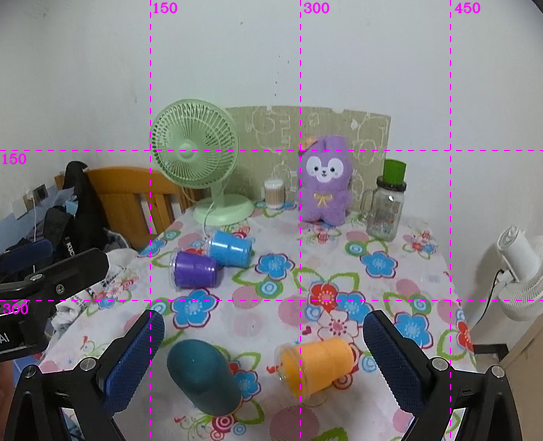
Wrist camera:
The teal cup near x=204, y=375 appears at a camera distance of 17.4 cm.
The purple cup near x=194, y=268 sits 39.4 cm from the camera.
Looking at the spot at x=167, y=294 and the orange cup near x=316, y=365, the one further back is the spot at x=167, y=294.
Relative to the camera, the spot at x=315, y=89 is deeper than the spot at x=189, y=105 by 10.7 cm.
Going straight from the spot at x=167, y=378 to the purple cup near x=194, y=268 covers 19.1 cm.
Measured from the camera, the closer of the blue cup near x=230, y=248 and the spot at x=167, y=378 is the spot at x=167, y=378.
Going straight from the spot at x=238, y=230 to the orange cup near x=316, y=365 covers 41.6 cm.
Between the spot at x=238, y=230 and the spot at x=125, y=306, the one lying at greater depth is the spot at x=238, y=230.
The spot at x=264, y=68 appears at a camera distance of 55.4 cm.
